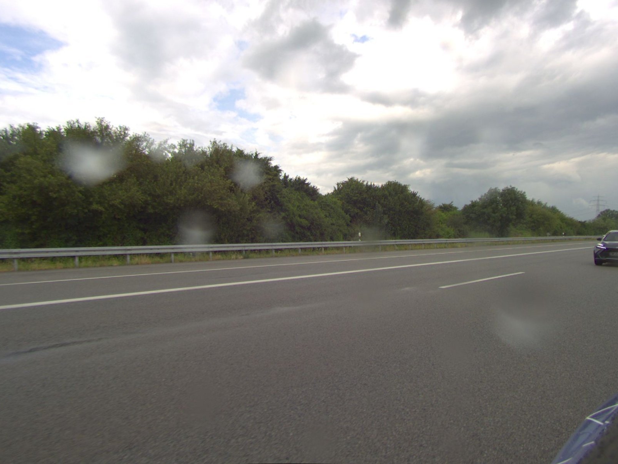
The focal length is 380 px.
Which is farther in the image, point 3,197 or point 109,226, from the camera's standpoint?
point 109,226

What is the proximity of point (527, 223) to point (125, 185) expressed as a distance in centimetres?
8021

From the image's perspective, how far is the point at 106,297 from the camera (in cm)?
793

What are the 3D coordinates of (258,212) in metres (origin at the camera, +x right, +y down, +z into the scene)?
(-4.38, -1.58, 32.62)

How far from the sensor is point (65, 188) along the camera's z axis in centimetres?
2065

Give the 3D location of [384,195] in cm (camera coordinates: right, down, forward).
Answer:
(895, -416, 4583)

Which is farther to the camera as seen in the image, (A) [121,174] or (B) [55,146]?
(A) [121,174]

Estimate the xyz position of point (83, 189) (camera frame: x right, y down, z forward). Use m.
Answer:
(-12.83, -2.32, 21.18)

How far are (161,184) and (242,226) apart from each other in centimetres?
745

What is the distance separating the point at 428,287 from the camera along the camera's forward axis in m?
10.0

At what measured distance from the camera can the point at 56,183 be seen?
66.5ft

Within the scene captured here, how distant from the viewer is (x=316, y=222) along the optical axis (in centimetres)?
3673

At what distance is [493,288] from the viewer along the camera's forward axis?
32.5ft

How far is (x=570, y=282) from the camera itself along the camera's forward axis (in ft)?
36.1

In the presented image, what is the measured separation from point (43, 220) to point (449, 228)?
4833 centimetres

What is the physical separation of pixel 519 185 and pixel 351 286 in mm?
66857

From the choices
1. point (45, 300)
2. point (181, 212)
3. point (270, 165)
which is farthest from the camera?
point (270, 165)

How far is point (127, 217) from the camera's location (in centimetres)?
2631

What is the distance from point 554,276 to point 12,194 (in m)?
26.2

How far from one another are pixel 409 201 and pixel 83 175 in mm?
34706

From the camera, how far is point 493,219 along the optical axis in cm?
6513

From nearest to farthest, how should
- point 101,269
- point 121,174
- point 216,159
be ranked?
1. point 101,269
2. point 121,174
3. point 216,159

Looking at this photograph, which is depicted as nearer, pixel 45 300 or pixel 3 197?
pixel 45 300
